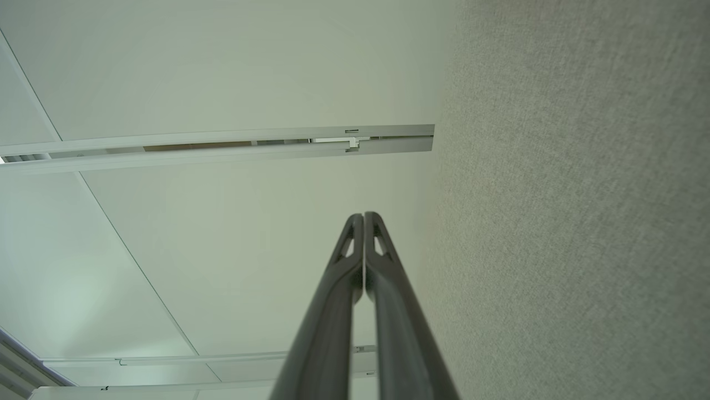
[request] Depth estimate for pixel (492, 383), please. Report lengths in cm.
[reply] As far as I can tell, pixel (492, 383) is 25.1 cm from the camera.
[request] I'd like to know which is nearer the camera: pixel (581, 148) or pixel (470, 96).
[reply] Comparing how far pixel (581, 148) and pixel (470, 96) are from the camera, the nearer is pixel (581, 148).
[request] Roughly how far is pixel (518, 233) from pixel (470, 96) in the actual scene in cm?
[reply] The segment joining pixel (518, 233) and pixel (470, 96) has a length of 14.3 cm.
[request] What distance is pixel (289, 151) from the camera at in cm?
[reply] Relative to the camera, pixel (289, 151) sits at a depth of 72.9 cm.
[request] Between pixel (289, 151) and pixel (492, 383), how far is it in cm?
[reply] The distance separating pixel (492, 383) and pixel (289, 151) is roughly 63.6 cm.
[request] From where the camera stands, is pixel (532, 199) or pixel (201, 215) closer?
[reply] In this photo, of pixel (532, 199) and pixel (201, 215), the one closer to the camera is pixel (532, 199).
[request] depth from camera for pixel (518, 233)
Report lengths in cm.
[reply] From the lens, pixel (518, 233) is about 20.5 cm away.
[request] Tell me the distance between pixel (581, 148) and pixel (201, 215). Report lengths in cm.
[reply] Pixel (201, 215) lies at a distance from pixel (581, 148) of about 87.9 cm.
